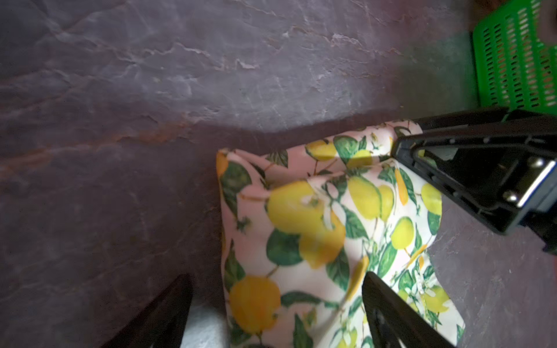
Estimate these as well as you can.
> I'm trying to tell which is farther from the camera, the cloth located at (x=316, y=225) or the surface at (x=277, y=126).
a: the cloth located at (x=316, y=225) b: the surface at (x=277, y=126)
b
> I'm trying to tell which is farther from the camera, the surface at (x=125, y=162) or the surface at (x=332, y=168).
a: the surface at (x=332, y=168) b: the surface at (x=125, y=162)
a
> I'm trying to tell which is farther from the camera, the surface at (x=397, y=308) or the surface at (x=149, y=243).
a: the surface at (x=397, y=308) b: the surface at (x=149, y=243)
b
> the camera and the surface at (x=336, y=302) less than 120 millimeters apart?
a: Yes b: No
a
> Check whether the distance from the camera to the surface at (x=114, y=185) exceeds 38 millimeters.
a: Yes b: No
a
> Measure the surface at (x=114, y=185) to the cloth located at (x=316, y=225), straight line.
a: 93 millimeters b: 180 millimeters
a
